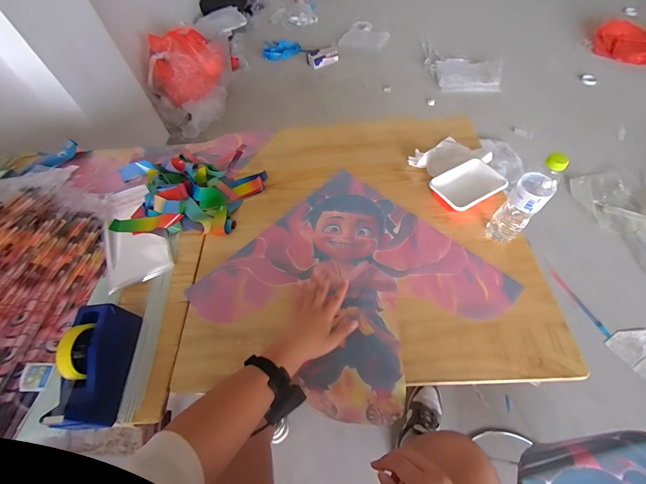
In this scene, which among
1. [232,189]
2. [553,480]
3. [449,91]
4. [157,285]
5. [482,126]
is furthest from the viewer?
[449,91]

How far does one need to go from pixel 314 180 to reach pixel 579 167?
4.940ft

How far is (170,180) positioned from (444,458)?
37.35 inches

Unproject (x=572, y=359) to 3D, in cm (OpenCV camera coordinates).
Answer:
(48.6, 22.9, 57.3)

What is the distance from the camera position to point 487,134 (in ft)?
5.520

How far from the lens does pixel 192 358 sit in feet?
2.083

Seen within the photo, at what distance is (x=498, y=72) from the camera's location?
193.2 cm

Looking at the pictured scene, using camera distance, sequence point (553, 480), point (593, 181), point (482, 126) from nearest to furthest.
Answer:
point (553, 480), point (593, 181), point (482, 126)

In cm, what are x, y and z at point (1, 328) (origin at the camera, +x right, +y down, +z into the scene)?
(-77.5, 20.9, 71.0)

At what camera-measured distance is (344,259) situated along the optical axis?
2.313ft

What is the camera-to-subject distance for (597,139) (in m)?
1.610

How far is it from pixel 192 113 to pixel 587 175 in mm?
2522

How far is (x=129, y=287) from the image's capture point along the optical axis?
0.759 meters

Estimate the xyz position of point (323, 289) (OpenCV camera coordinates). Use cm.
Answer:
(0.1, 10.1, 63.0)

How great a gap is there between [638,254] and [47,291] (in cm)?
211.6

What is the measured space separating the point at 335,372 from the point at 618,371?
1.106m

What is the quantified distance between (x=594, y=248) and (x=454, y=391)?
949mm

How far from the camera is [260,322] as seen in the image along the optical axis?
64.5cm

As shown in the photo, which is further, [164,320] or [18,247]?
[18,247]

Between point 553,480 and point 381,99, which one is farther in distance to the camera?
point 381,99

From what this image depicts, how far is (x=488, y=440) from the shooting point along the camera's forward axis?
0.951 m

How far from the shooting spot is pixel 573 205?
1.374m

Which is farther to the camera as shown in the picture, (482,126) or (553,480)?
(482,126)
